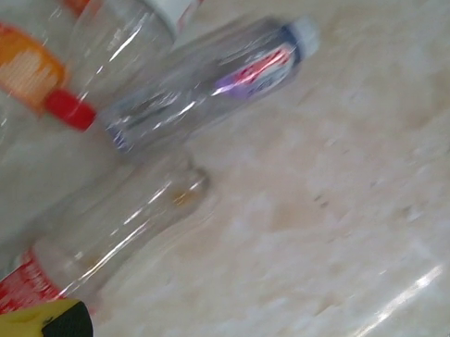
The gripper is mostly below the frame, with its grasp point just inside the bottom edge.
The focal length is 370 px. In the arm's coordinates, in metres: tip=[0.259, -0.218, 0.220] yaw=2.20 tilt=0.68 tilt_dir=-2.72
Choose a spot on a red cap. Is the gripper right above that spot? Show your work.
Red cap: at (70, 109)
Where the gripper would land: (228, 281)
Error right in the image ≈ -0.115 m
Error up in the image ≈ 0.119 m
Image right, in the arm's axes = (cos(yaw), sin(yaw)) = (cos(2.20), sin(2.20)) = (-0.589, 0.808)
Image up, in the arm's axes = (-sin(yaw), cos(yaw)) = (-0.808, -0.589)
Move = error right × image right + error up × image up = -0.115 × (-0.589, 0.808) + 0.119 × (-0.808, -0.589) = (-0.028, -0.163) m
Target = tip + move = (0.259, -0.218) + (-0.028, -0.163) = (0.231, -0.381) m
Distance to move = √((-0.028)² + (-0.163)²) = 0.165 m
Lined up (within 0.02 m)? 0.165 ≥ 0.02, so no
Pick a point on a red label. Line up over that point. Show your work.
Red label: at (18, 287)
Where the gripper would land: (228, 281)
Error right in the image ≈ -0.128 m
Error up in the image ≈ -0.001 m
Image right, in the arm's axes = (cos(yaw), sin(yaw)) = (cos(2.20), sin(2.20)) = (-0.589, 0.808)
Image up, in the arm's axes = (-sin(yaw), cos(yaw)) = (-0.808, -0.589)
Move = error right × image right + error up × image up = -0.128 × (-0.589, 0.808) + (-0.001) × (-0.808, -0.589) = (0.076, -0.103) m
Target = tip + move = (0.259, -0.218) + (0.076, -0.103) = (0.335, -0.321) m
Distance to move = √(0.076² + (-0.103)²) = 0.128 m
Lined up before the move (within 0.02 m)? 0.128 ≥ 0.02, so no
